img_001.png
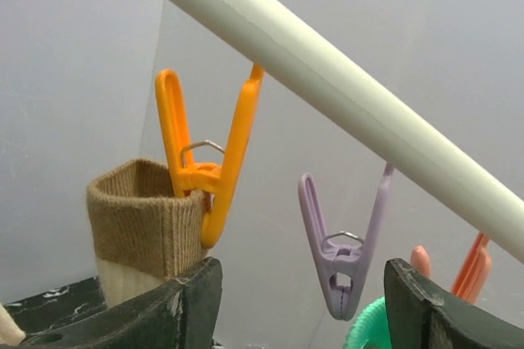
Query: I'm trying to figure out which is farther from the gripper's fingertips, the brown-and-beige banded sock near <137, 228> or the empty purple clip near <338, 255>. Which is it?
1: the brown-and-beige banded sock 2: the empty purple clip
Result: 1
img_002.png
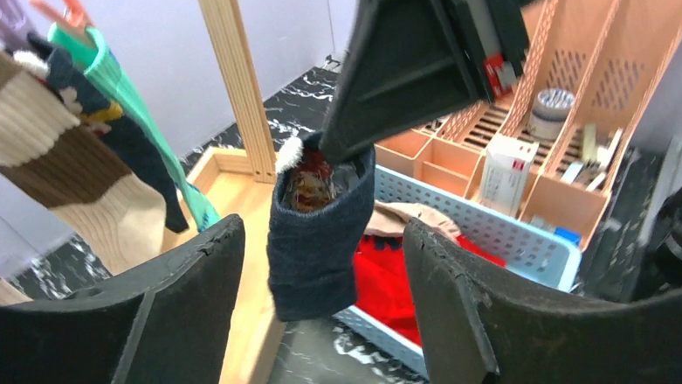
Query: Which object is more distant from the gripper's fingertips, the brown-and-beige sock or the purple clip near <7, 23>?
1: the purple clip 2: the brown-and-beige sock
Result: 1
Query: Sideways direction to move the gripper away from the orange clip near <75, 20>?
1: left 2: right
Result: 2
